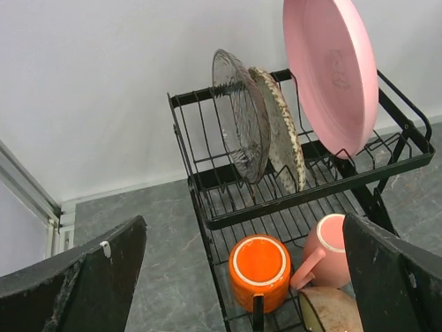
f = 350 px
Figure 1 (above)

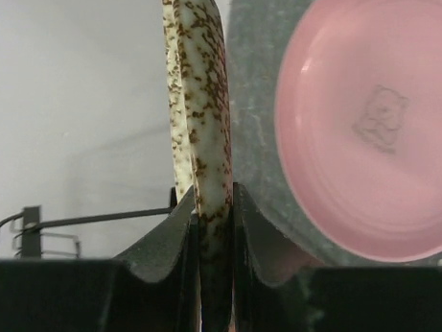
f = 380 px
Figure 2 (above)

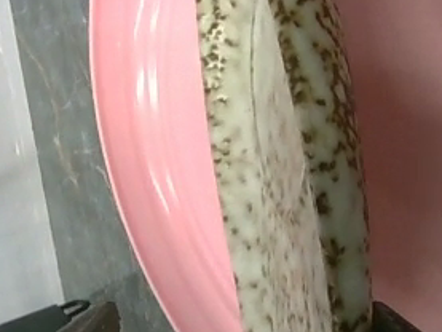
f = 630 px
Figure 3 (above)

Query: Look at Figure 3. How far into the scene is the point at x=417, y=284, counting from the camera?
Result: 17.4 cm
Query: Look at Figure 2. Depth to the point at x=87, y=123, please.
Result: 49.5 cm
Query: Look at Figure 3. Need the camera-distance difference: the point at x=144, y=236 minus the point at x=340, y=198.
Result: 15.3 cm
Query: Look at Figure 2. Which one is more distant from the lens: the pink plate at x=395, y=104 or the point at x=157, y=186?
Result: The point at x=157, y=186
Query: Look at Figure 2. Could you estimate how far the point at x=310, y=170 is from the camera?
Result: 32.9 cm
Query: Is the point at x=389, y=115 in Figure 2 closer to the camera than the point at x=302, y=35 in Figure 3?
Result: No
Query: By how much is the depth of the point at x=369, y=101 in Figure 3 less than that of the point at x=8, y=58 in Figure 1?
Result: 31.6 cm
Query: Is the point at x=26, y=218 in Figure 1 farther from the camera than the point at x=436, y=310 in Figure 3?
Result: Yes
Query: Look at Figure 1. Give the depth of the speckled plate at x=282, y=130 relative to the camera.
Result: 35.3 cm
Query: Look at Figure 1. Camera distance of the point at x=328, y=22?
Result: 36.0 cm
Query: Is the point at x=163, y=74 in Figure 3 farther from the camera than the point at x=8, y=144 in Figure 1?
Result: No
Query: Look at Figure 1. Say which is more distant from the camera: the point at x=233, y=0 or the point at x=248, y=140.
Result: The point at x=233, y=0
